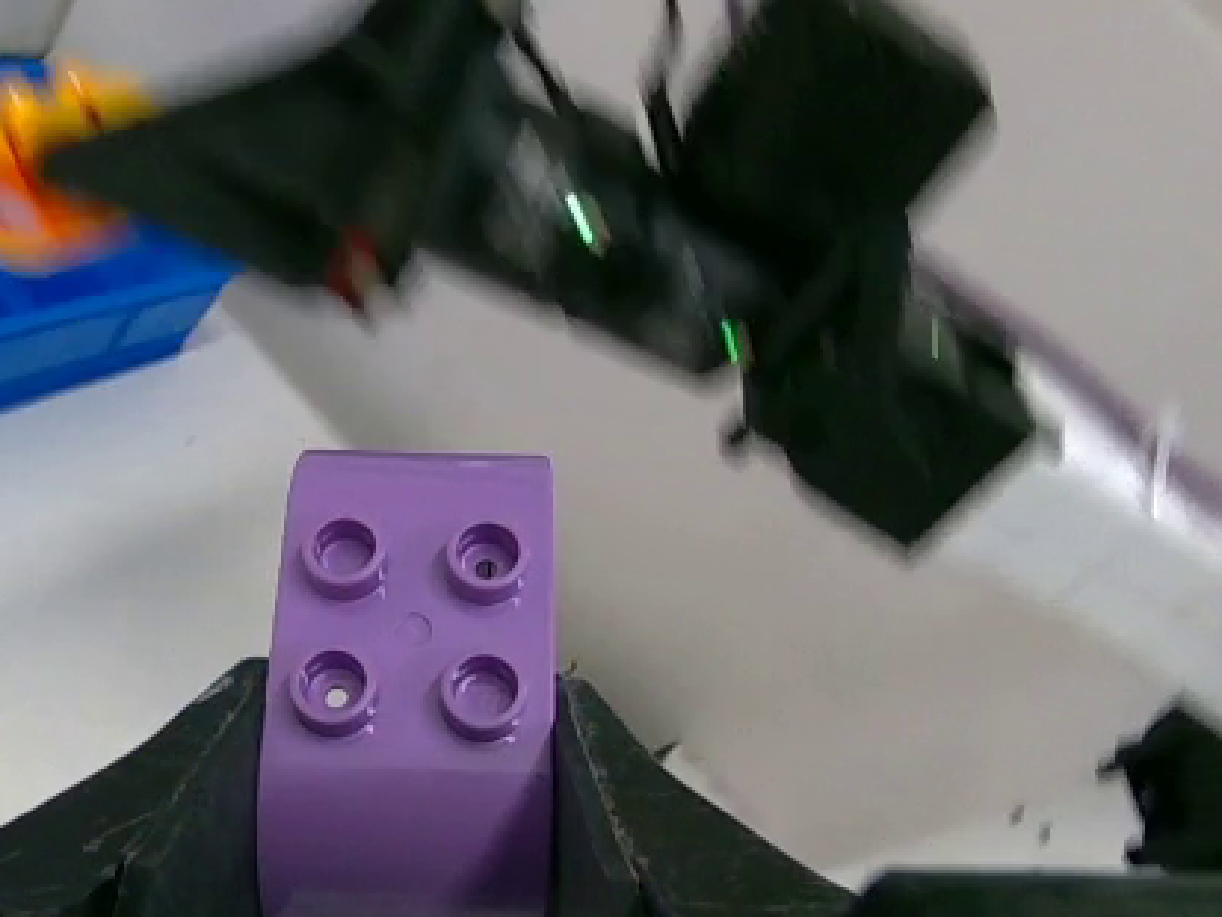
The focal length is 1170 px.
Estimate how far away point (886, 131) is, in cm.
30.0
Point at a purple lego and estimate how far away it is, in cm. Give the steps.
Pixel: (403, 835)
Endpoints: (267, 696), (554, 704)
Size in the image = √((554 − 267)² + (704 − 696)²) = 287 px
Real size ≈ 3.2 cm
Distance from the camera = focal length × real size ÷ size in the image = 1170 × 3.2 ÷ 287 = 13.0 cm
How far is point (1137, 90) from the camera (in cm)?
60.1
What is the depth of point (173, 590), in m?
0.684
